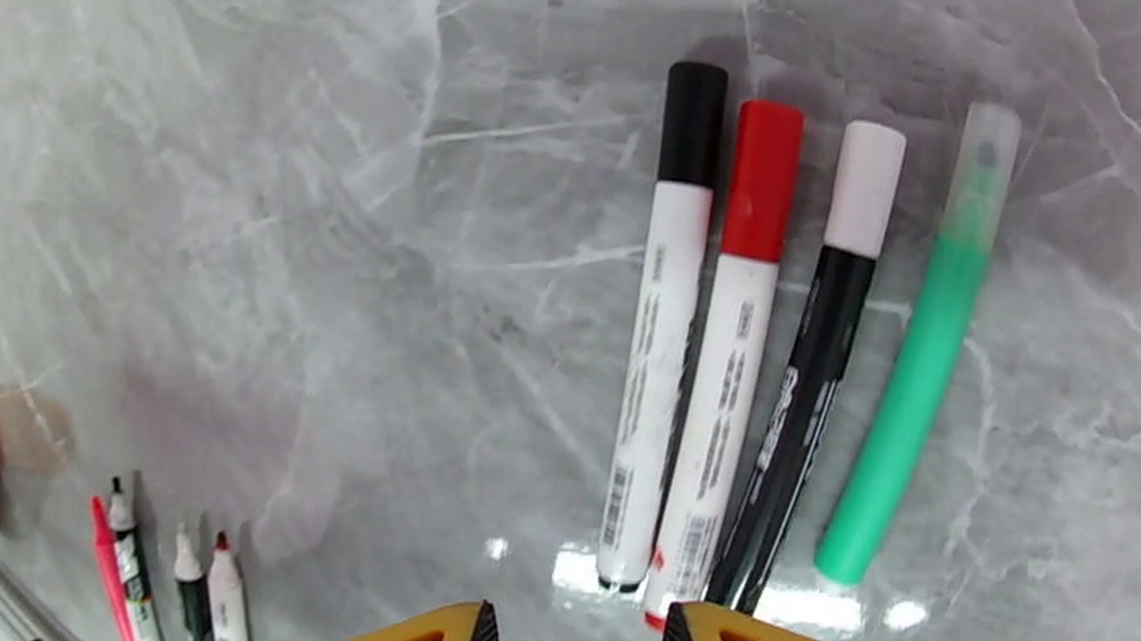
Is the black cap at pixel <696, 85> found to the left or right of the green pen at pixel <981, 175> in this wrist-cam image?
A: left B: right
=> A: left
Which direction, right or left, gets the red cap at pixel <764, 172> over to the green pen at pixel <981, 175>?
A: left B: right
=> B: right
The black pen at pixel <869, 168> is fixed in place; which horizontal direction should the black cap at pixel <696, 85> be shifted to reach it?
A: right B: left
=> A: right
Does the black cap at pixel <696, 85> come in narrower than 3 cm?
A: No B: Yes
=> B: Yes
